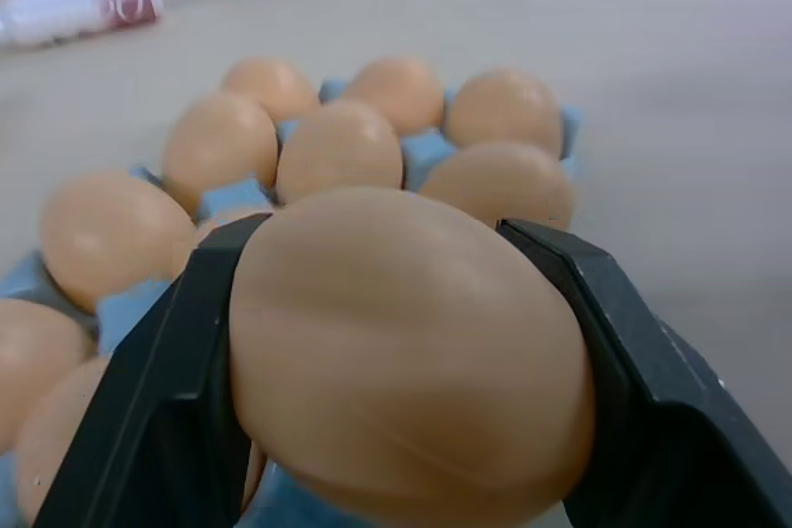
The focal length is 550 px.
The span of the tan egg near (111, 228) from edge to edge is 3.8 cm.
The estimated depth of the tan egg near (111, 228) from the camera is 15.5 cm.
